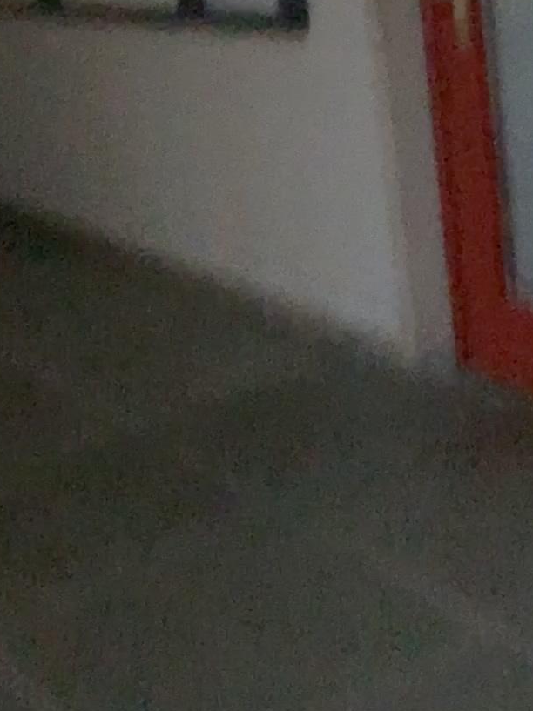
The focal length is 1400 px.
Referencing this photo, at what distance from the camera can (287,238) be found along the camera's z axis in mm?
3968

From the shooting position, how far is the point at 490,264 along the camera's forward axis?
341 cm

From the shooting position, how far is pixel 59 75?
4886 mm

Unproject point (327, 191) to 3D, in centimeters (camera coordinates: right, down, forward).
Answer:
(16, -44, 373)

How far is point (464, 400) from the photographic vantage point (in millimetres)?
3471

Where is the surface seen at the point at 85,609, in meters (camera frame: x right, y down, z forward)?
(-0.35, 0.49, 2.79)

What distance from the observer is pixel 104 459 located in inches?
136

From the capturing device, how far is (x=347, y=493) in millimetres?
3119

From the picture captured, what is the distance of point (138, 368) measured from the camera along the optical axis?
402cm

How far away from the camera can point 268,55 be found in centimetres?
378

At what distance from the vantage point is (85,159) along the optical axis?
4934 mm
